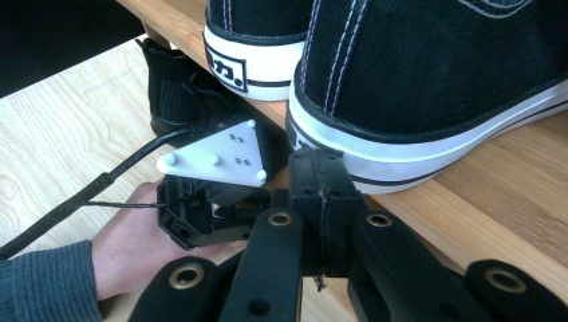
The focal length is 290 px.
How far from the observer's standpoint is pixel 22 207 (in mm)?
328

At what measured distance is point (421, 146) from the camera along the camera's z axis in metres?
0.109

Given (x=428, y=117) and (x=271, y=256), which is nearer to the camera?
(x=271, y=256)

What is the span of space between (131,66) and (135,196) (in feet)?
1.061

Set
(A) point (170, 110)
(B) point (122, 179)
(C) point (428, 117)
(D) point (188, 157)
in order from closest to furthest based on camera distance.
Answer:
(C) point (428, 117) < (D) point (188, 157) < (A) point (170, 110) < (B) point (122, 179)

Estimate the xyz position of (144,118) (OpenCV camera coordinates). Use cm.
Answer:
(-19.6, -5.9, 40.8)

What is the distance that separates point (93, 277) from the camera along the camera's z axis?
0.219m

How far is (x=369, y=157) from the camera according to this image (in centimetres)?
9.4

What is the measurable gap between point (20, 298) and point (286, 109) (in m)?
0.227

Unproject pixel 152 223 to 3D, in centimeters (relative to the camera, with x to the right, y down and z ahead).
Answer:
(-10.6, 5.1, 23.4)

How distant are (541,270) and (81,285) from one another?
272 millimetres

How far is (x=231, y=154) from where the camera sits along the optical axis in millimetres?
193

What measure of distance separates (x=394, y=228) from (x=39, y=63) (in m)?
1.129

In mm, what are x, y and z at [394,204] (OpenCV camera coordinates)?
(46, 18, 121)

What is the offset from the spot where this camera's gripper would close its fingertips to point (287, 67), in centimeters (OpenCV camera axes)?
(-0.7, -4.8, 1.9)

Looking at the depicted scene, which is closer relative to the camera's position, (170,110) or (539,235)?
(539,235)

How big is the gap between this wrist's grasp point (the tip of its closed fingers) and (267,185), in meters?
0.227

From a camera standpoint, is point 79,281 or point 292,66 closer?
point 292,66

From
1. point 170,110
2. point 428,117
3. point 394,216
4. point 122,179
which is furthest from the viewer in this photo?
point 122,179

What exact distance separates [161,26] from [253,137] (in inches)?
3.84

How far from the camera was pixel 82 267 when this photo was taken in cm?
21.9

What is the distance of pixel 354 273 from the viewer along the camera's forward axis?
79 millimetres

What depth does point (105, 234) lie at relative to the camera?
0.234 meters

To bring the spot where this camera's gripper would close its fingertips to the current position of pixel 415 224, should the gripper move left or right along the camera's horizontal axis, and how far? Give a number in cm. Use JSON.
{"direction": "right", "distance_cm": 4.5}

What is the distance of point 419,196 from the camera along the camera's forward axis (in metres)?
0.120

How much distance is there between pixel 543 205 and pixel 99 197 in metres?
0.386

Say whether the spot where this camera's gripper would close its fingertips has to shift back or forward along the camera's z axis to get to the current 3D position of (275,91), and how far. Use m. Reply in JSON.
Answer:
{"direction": "forward", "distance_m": 0.028}
